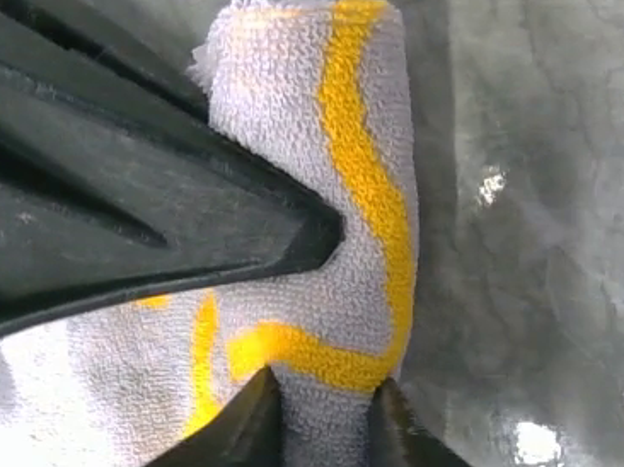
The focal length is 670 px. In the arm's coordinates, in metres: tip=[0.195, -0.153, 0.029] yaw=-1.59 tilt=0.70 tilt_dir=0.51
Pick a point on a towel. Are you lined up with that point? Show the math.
Towel: at (77, 399)
Spot straight below the gripper: (330, 388)
Gap right in the image ≈ -0.093 m
Gap up in the image ≈ -0.026 m
Image right, in the arm's axes = (cos(yaw), sin(yaw)) = (cos(-1.59), sin(-1.59)) = (-0.019, -1.000)
Image up, in the arm's axes = (-sin(yaw), cos(yaw)) = (1.000, -0.019)
Move = gap right × image right + gap up × image up = -0.093 × (-0.019, -1.000) + (-0.026) × (1.000, -0.019) = (-0.024, 0.093) m
Target = tip + move = (0.195, -0.153) + (-0.024, 0.093) = (0.171, -0.060) m
Distance to move = √((-0.024)² + 0.093²) = 0.096 m
Lined up (within 0.02 m)? 0.096 ≥ 0.02, so no
